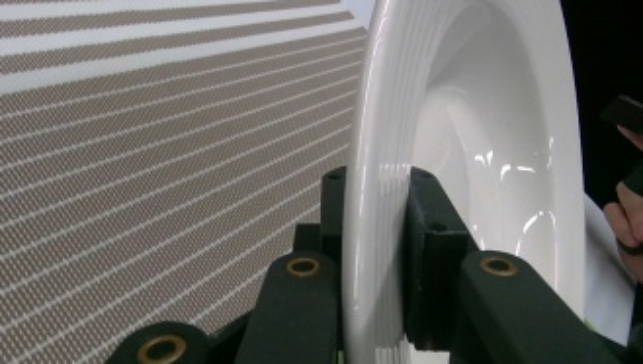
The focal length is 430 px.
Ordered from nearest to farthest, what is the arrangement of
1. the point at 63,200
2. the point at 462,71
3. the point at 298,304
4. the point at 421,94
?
the point at 298,304 < the point at 421,94 < the point at 462,71 < the point at 63,200

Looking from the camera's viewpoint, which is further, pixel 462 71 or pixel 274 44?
pixel 274 44

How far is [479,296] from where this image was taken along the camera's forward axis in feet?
0.214

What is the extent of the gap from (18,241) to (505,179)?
0.694ft

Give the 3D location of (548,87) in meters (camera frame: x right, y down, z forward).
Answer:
(0.101, -0.042, 0.187)

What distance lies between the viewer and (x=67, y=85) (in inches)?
8.88

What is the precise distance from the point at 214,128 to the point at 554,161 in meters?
0.188

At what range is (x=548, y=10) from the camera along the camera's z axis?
17.5cm

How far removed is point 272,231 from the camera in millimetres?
239

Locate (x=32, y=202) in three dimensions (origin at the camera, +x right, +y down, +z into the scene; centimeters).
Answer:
(-12.5, 0.9, 18.5)

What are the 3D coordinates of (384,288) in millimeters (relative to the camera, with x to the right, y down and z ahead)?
(12, 20, 79)

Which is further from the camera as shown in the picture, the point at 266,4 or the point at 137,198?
the point at 266,4

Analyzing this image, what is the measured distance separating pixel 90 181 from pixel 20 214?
0.106ft

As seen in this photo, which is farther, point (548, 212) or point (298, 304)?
point (548, 212)

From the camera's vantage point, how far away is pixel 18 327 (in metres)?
0.158

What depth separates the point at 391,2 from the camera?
0.271 feet

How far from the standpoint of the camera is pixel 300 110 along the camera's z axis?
1.023 feet

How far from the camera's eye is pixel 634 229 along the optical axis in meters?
0.387

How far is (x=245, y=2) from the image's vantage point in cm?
35.4

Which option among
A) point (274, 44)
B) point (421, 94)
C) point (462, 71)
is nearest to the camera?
point (421, 94)

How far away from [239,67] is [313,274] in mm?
255

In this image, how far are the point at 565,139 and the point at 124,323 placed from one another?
0.217 meters
